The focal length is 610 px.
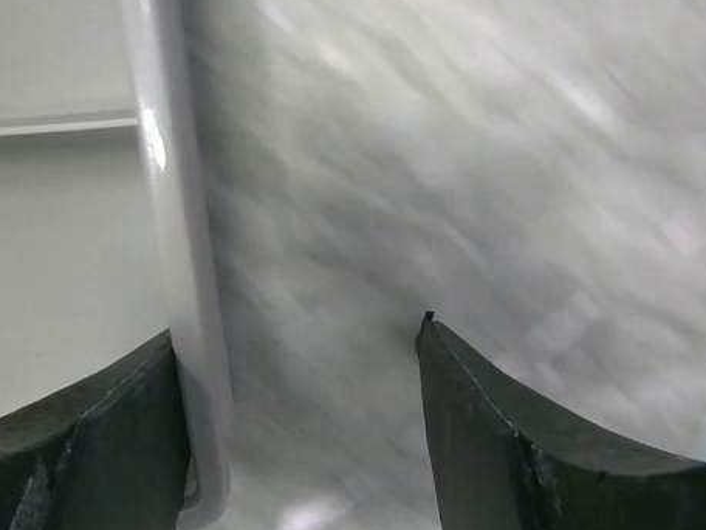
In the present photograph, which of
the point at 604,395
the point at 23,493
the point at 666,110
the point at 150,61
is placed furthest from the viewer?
the point at 604,395

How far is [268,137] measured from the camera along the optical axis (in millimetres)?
139

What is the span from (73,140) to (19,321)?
0.048 metres

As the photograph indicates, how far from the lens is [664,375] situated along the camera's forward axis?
15.1cm

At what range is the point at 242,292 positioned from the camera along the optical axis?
0.150m

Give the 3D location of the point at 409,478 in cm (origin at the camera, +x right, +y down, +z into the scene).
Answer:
(1.5, 5.7, 16.3)

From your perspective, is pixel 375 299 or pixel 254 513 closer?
pixel 375 299

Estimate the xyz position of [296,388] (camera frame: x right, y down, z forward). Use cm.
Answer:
(-1.5, 3.2, 15.7)

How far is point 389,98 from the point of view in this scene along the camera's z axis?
13.5 centimetres

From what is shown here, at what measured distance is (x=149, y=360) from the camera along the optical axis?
11.3cm

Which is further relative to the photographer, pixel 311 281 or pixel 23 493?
pixel 311 281

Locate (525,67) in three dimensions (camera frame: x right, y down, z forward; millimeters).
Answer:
(37, -42, 131)

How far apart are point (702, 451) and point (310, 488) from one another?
0.332ft

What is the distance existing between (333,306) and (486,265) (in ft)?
0.125

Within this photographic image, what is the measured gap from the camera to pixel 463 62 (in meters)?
0.132

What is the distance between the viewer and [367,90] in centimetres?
13.4

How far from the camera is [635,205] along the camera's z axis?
0.139 metres

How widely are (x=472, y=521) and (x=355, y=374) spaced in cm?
6.5

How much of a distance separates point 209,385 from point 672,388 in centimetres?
11.2

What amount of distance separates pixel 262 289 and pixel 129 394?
0.186ft

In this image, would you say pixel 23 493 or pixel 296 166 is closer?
pixel 23 493

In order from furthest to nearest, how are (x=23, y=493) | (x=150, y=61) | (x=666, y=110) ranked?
(x=666, y=110) → (x=150, y=61) → (x=23, y=493)

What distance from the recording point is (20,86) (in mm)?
132
